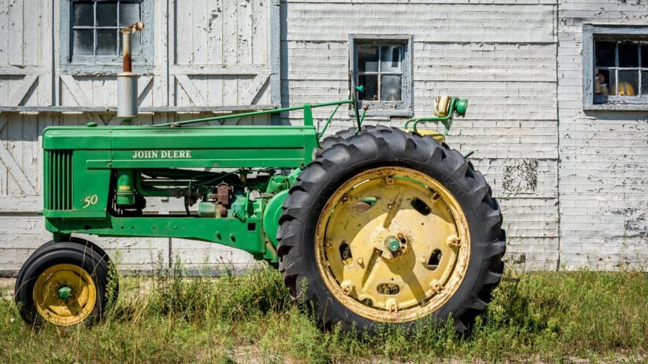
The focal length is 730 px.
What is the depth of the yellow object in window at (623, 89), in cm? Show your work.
Endpoints: (614, 90), (634, 90)
Physical size ≈ 24.1 cm
Apparent size = 634 - 614 = 20 px
Distance from the camera = focal length · physical size / apparent size = 730 · 24.1 / 20 = 879.6 cm
